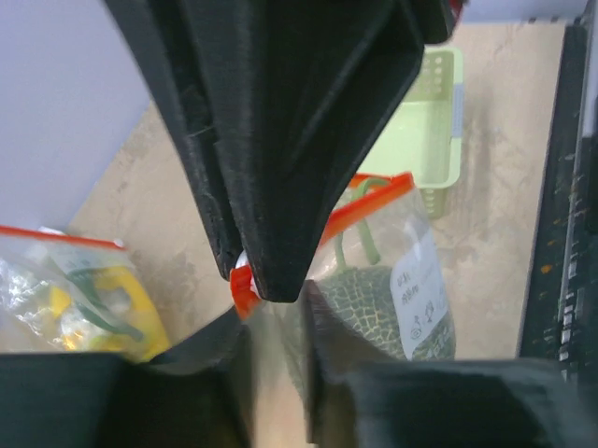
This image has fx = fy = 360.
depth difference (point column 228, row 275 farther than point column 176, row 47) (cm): 3.3
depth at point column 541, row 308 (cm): 36.6
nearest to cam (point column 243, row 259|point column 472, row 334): point column 243, row 259
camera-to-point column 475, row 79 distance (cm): 52.4
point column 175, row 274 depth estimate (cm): 51.9
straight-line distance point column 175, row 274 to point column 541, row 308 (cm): 45.3
